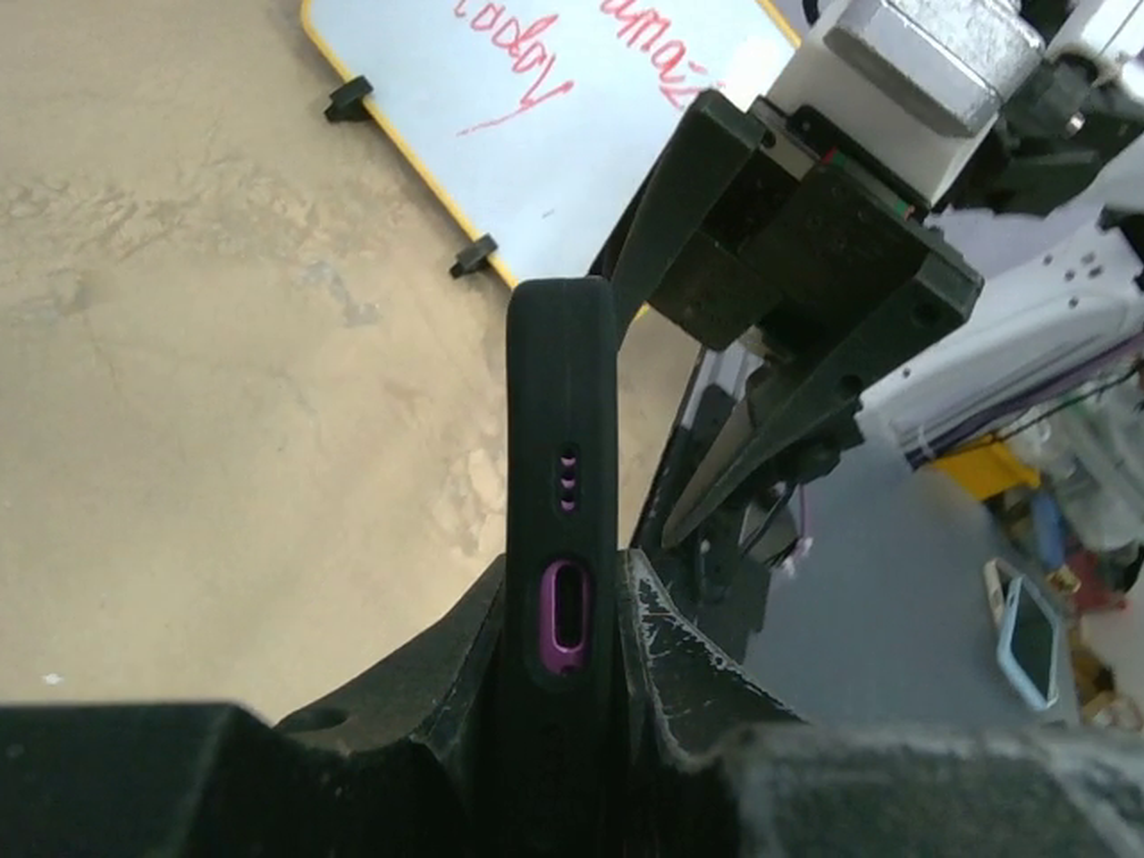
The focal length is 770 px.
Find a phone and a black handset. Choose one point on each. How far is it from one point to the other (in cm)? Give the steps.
Phone: at (1032, 621), depth ~ 85.4 cm
Black handset: at (555, 669), depth ~ 8.5 cm
Gap across the image ~ 50.7 cm
Depth gap = 85.4 - 8.5 = 76.9 cm
Total distance = sqrt(gap across the image**2 + depth gap**2) = sqrt(50.7**2 + 76.9**2) = 92.1 cm
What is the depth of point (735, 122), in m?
0.211
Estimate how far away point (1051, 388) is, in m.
0.808
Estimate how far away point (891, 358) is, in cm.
23.5
